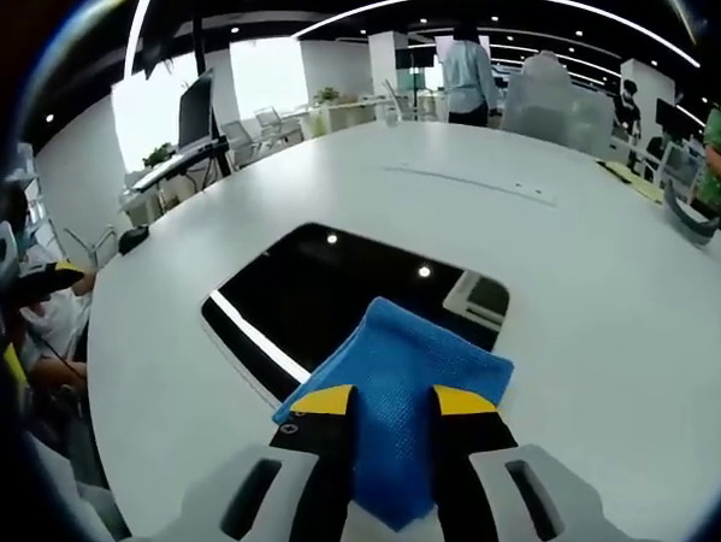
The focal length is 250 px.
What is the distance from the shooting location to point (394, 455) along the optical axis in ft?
0.288

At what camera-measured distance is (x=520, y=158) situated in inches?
17.45

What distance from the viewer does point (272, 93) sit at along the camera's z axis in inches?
151.23

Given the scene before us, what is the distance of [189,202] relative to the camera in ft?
1.714

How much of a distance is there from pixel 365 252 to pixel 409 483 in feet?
0.616

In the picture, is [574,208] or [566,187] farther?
[566,187]

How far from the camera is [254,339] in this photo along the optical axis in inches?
6.81

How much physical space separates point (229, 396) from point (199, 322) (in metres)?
0.092

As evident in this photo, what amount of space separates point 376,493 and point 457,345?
0.083 meters

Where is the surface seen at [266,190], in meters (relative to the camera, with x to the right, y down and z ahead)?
(-0.176, -0.148, 0.434)

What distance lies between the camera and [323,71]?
4225 millimetres

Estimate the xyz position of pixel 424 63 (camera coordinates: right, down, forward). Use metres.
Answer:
(0.824, -2.964, 2.623)

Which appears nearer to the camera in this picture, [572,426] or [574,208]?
[572,426]

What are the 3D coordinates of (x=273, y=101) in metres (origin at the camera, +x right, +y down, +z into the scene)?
(-1.756, -3.273, 3.936)

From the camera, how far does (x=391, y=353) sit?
0.124 m

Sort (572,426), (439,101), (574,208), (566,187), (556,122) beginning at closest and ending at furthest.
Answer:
(572,426) < (574,208) < (566,187) < (556,122) < (439,101)

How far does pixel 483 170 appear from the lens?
0.383m

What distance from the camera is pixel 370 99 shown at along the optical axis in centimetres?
353.4

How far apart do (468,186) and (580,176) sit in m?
0.322

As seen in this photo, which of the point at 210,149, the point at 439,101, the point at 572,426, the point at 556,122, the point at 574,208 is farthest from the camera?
the point at 439,101

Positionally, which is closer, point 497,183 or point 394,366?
point 394,366

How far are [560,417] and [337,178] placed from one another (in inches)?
17.12

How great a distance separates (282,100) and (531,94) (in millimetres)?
4862
